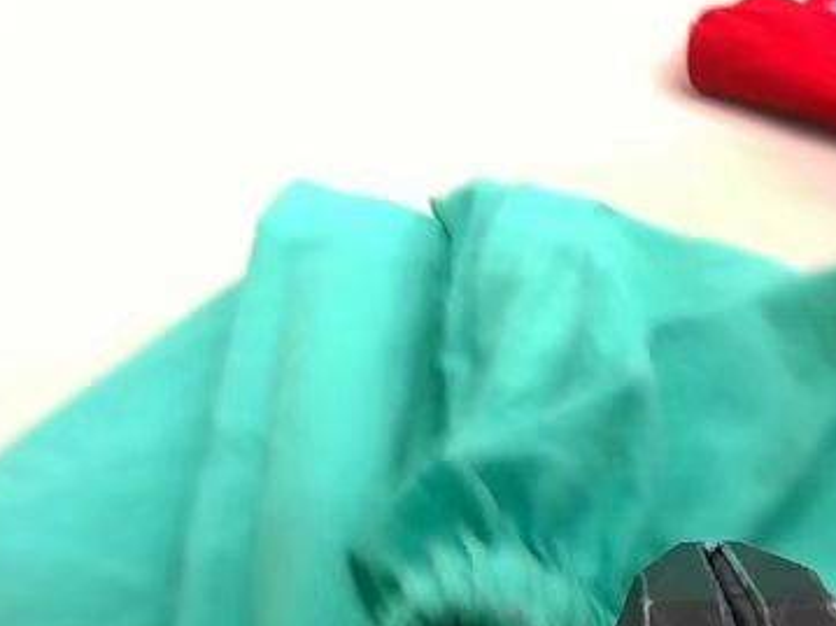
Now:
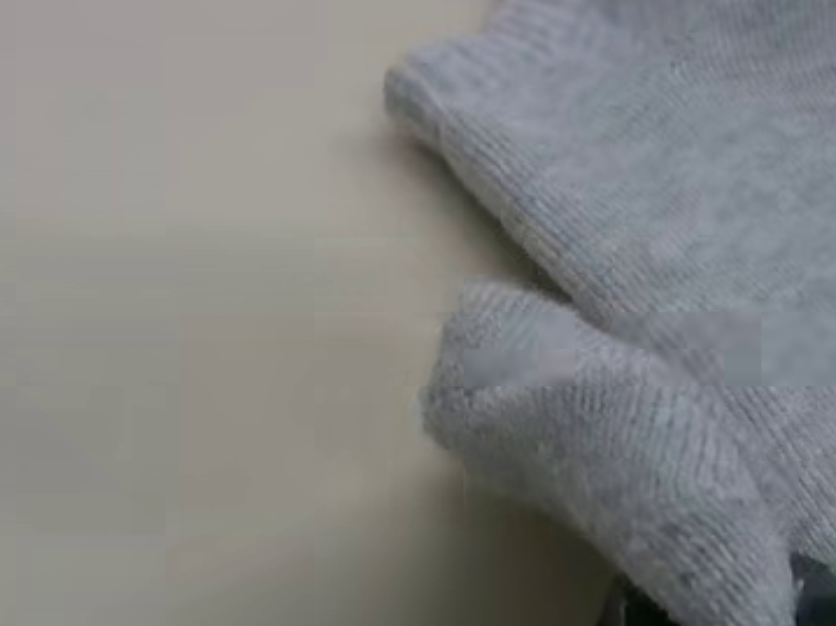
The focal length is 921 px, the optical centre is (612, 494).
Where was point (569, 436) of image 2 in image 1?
moved
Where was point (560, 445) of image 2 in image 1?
moved
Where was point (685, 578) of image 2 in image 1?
moved
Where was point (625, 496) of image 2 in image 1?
moved
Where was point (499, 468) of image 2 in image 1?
moved
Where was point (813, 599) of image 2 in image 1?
on the gripper
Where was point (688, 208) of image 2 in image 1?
out of view
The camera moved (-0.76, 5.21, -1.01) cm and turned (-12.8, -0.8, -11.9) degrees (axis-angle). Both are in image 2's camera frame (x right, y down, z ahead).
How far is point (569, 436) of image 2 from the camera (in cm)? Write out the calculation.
In image 1: it moved, so can't triangulate
Depth by eye ≈ 7.6 cm
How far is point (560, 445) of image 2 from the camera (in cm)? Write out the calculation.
In image 1: it moved, so can't triangulate
Depth by eye ≈ 7.7 cm
